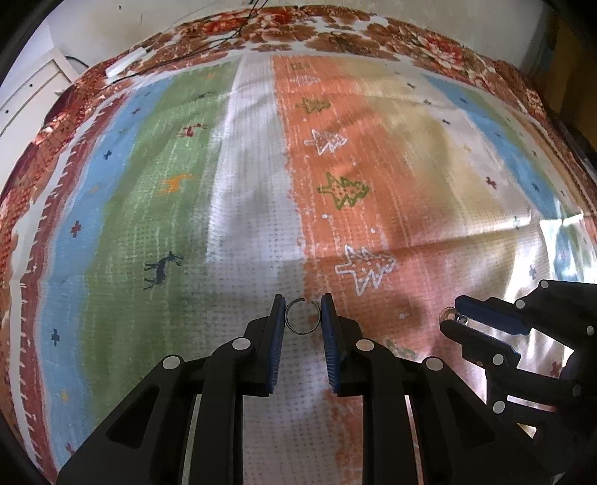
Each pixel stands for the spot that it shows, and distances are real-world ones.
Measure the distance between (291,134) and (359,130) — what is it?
7.2 centimetres

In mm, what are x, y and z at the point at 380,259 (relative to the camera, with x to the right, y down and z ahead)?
(53, 9, 150)

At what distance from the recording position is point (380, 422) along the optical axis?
44 millimetres

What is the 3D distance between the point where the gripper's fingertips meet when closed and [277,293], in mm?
17

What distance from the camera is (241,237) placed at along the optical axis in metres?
0.152

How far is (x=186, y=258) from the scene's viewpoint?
0.464 feet

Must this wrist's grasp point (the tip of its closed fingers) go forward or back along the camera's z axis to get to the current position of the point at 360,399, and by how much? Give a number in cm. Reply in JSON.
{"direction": "back", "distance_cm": 2.2}

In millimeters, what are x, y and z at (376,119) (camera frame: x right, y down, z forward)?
(85, -147, 227)

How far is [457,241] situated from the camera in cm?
15.8

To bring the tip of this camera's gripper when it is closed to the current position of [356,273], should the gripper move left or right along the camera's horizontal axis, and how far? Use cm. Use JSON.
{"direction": "right", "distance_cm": 3.5}

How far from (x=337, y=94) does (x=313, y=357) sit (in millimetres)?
293

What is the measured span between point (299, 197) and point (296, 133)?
8.3 centimetres

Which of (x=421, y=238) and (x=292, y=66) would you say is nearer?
(x=421, y=238)

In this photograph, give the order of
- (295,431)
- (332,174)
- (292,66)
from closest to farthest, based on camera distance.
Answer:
(295,431) < (332,174) < (292,66)

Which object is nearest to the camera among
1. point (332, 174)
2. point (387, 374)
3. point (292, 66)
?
point (387, 374)

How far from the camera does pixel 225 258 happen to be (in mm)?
144

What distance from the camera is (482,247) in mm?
155

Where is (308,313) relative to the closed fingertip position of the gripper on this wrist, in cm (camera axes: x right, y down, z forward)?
(0.4, 0.5, 0.2)

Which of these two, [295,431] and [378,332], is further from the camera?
[378,332]

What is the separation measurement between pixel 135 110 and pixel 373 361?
425 millimetres

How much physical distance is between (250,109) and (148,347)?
252 millimetres

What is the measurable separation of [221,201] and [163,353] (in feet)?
0.382

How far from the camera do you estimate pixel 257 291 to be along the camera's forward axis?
0.136m

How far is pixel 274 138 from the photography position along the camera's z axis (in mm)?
202

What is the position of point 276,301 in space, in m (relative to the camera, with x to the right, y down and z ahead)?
(-0.013, 0.028, 0.113)

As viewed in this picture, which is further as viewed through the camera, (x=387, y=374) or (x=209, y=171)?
(x=209, y=171)

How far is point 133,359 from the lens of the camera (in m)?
0.106
